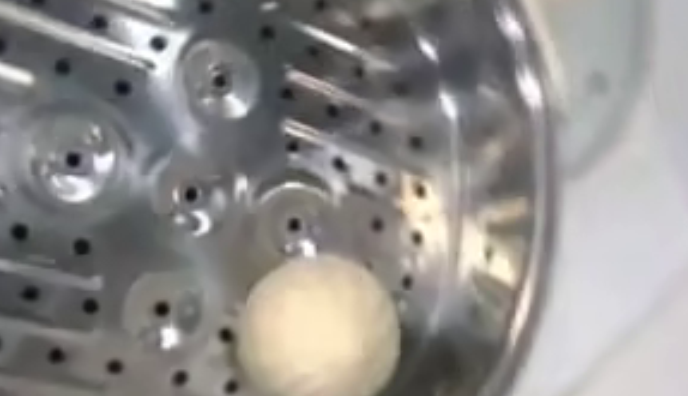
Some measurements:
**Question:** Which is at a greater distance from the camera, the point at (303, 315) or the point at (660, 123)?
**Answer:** point at (660, 123)

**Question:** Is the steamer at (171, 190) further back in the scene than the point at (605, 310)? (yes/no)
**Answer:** no

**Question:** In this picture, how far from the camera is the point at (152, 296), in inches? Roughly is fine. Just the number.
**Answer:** 13

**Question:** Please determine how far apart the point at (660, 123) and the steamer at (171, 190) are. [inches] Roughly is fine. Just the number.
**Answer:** 19

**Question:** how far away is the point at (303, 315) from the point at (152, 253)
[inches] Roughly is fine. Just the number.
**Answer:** 3

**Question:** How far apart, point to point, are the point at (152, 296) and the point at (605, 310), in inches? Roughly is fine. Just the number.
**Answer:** 17

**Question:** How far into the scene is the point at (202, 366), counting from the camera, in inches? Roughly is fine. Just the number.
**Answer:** 14

